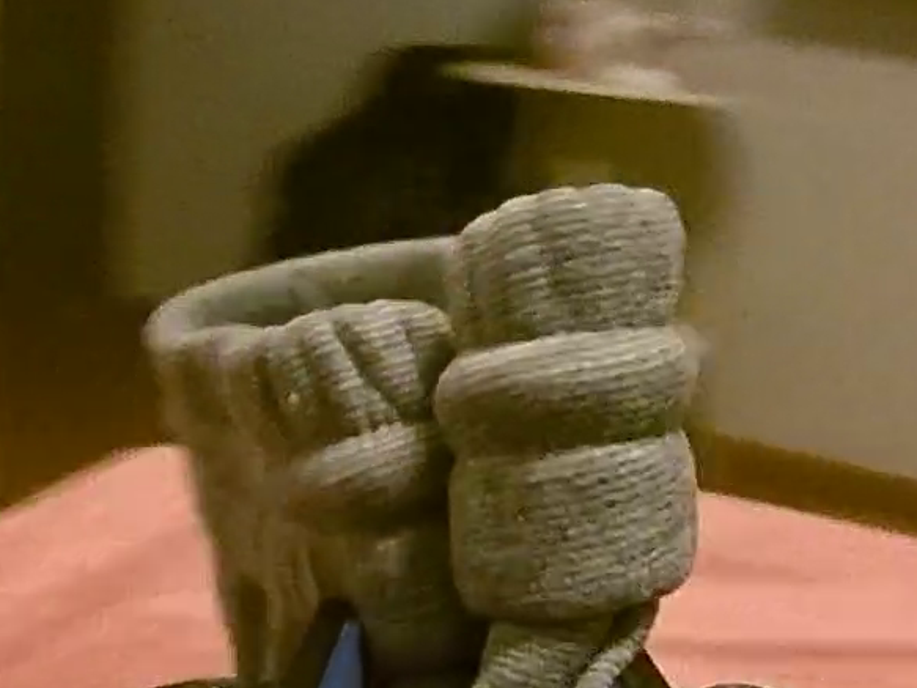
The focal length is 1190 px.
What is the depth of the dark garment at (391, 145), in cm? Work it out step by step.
True size ≈ 41.4 cm
Edge pixels: (276, 162), (511, 128)
Size in the image = √((511 − 276)² + (162 − 128)²) = 237 px
Distance = focal length × true size / size in the image = 1190 × 41.4 / 237 = 207.9 cm
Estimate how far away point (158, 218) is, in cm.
257.1
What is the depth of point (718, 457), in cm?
213.3
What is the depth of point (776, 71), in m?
1.968
